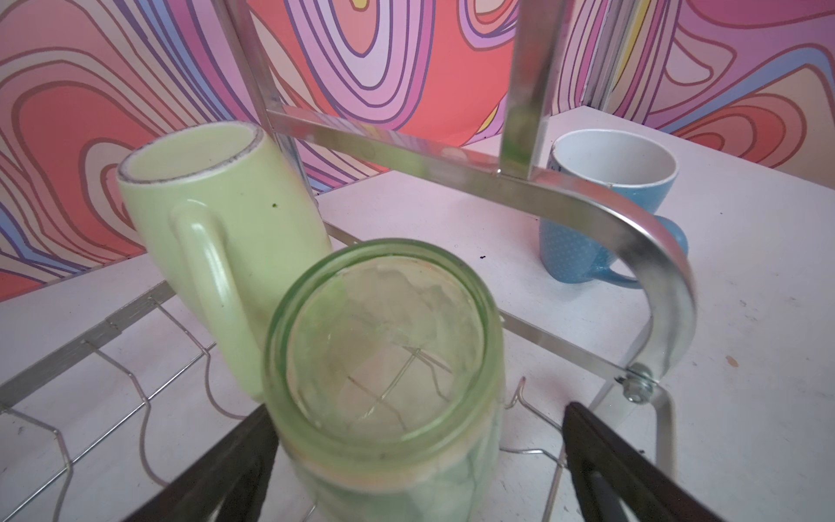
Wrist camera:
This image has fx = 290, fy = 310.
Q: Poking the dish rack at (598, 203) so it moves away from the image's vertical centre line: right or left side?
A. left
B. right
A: A
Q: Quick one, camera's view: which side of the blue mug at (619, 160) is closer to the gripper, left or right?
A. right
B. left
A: B
